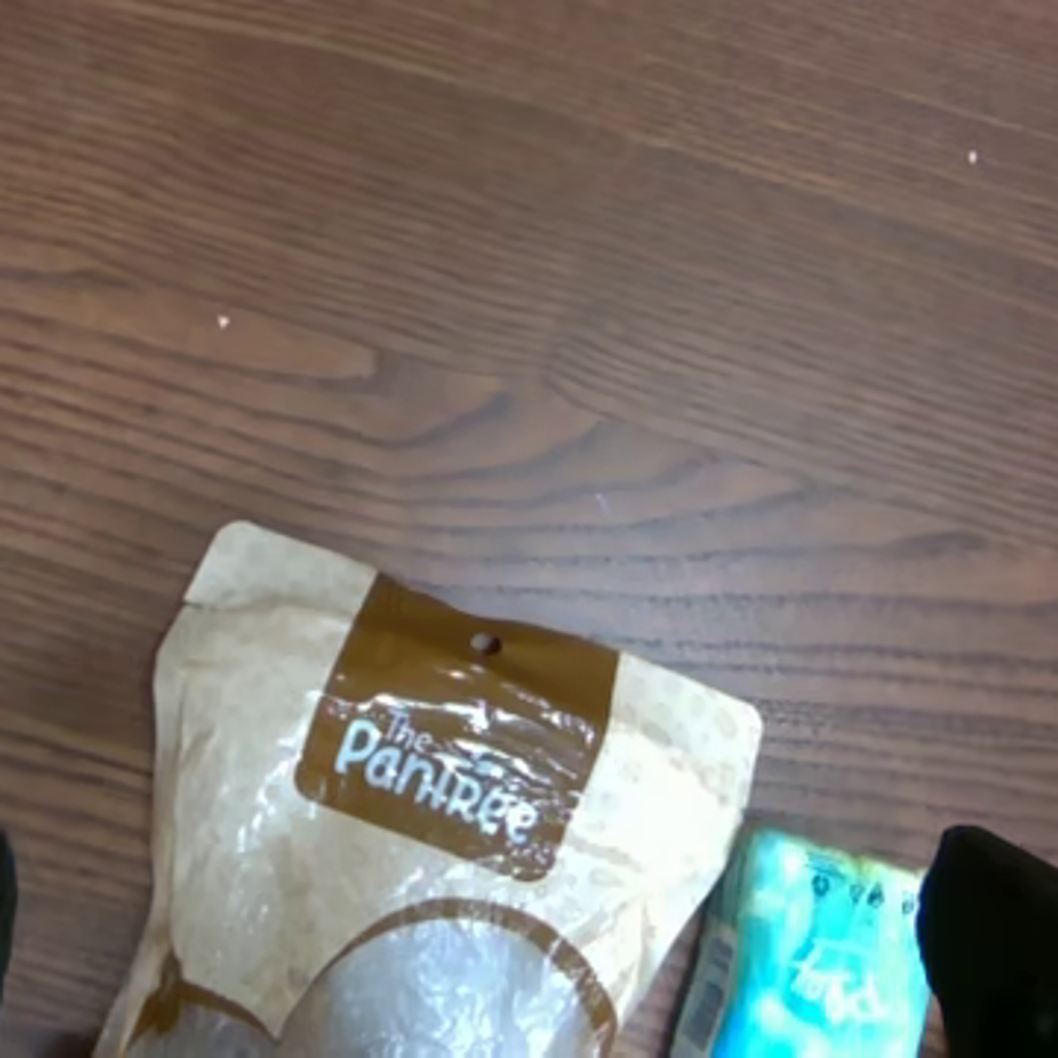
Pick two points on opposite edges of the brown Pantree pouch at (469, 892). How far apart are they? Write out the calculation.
True size ≈ 13.2 cm
Edges: (157, 784), (660, 958)
Apparent size = √((660 − 157)² + (958 − 784)²) = 532 px
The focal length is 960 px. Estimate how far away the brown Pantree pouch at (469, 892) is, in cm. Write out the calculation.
Depth = focal length × true size ÷ apparent size = 960 × 13.2 ÷ 532 = 23.8 cm
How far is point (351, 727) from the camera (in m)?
0.226
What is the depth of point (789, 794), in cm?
26.4
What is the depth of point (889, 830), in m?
0.265
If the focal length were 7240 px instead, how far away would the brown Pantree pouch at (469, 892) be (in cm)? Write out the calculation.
Depth = focal length × true size ÷ apparent size = 7240 × 13.2 ÷ 532 = 179.6 cm
